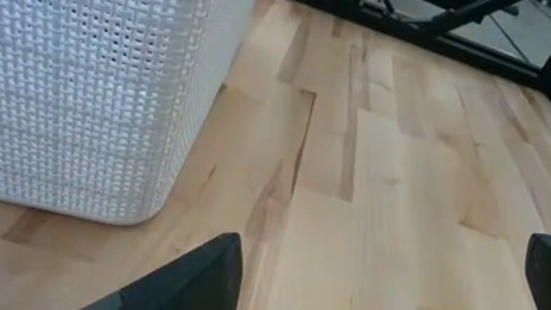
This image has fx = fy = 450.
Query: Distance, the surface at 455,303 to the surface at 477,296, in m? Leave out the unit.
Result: 0.024
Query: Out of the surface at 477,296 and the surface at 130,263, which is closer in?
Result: surface at 130,263
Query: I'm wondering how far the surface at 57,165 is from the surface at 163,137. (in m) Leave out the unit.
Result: 0.060
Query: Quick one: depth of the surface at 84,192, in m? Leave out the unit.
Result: 0.255
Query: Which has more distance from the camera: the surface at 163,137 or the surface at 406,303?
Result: surface at 406,303
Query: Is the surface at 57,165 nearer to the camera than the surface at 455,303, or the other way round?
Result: surface at 57,165
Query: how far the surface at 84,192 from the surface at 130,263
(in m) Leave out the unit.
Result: 0.045
